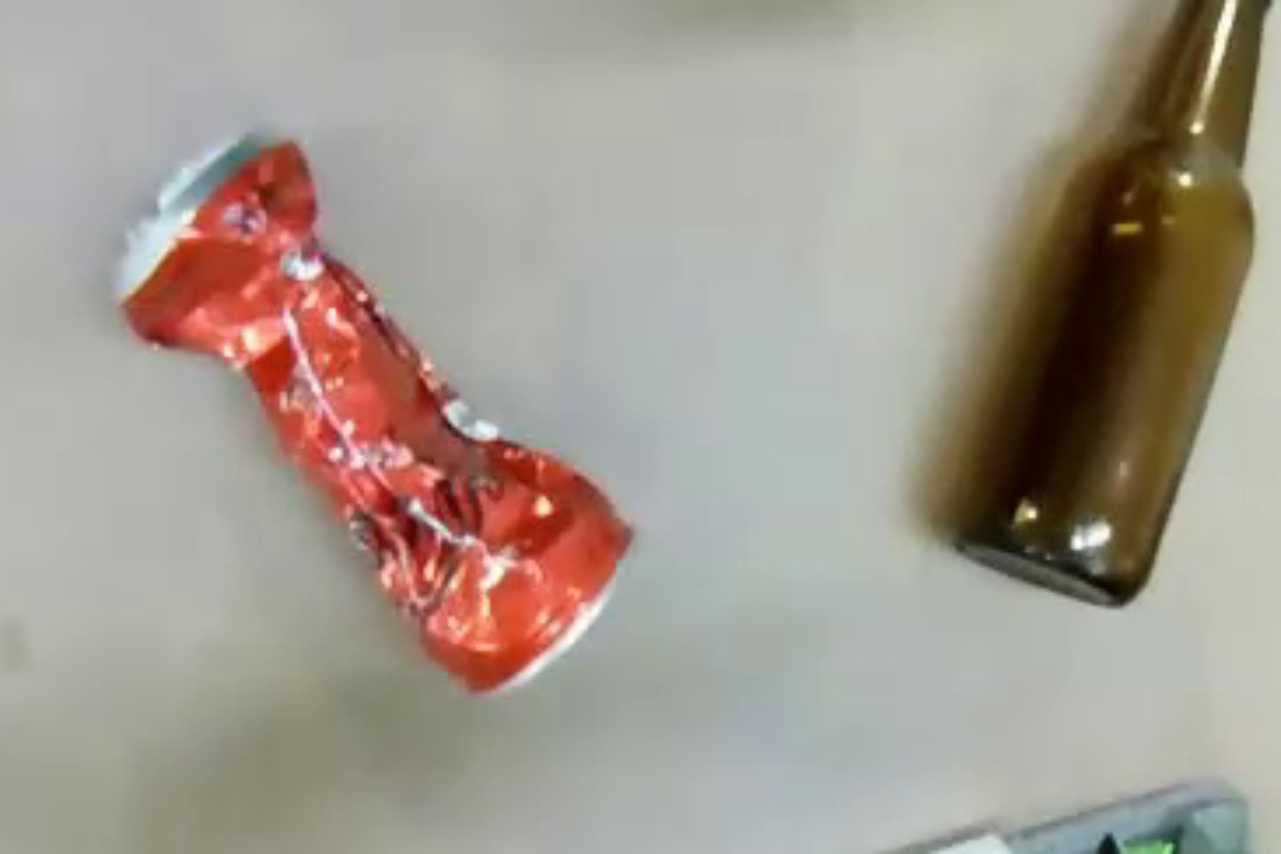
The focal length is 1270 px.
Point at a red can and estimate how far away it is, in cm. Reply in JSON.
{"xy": [498, 544], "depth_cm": 25.6}
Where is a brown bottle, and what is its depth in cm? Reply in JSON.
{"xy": [1072, 523], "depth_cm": 29.8}
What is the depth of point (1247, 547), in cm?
37.1
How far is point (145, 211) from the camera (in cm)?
26.9
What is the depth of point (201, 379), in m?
0.277
